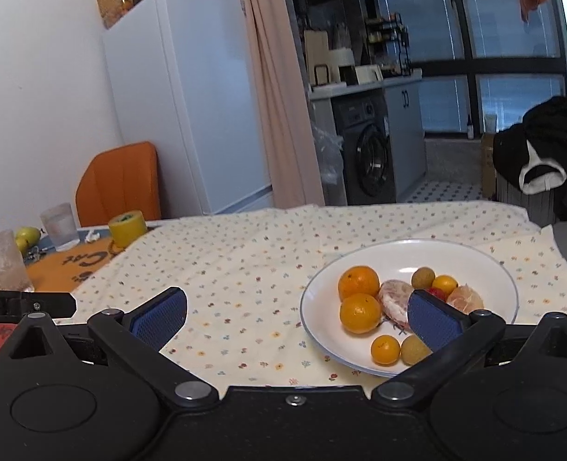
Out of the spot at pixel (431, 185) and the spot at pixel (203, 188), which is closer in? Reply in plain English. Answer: The spot at pixel (203, 188) is closer.
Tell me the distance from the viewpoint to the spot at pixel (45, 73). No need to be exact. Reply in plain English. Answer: Depth: 1079mm.
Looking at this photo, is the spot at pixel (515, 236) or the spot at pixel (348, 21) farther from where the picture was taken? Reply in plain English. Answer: The spot at pixel (348, 21) is further.
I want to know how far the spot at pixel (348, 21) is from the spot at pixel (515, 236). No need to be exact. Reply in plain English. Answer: The distance is about 2779mm.
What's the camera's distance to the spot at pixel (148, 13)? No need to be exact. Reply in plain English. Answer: Estimated at 982mm.
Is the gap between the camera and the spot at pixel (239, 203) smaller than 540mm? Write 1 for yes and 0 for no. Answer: 0
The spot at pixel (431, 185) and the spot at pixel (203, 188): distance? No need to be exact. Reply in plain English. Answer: About 2057mm, straight-line.
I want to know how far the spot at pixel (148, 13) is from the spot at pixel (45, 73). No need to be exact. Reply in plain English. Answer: About 540mm, straight-line.
